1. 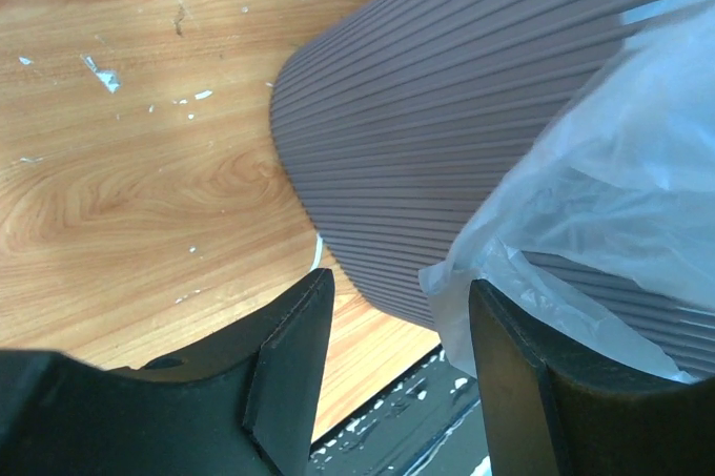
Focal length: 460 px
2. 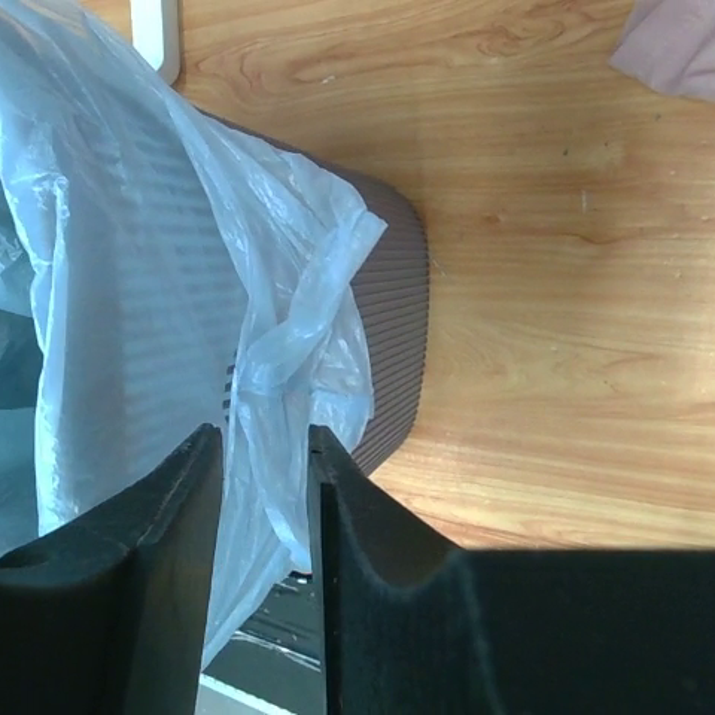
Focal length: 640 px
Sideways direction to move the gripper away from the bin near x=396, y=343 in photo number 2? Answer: left
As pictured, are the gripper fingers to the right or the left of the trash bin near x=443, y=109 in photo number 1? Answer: left
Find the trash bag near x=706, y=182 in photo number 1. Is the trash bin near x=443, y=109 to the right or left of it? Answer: left
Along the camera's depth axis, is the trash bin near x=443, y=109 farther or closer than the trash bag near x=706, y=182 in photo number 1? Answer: farther
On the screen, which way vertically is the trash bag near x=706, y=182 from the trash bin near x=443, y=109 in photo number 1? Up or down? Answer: down
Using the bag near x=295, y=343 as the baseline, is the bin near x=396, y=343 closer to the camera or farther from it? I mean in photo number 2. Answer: farther
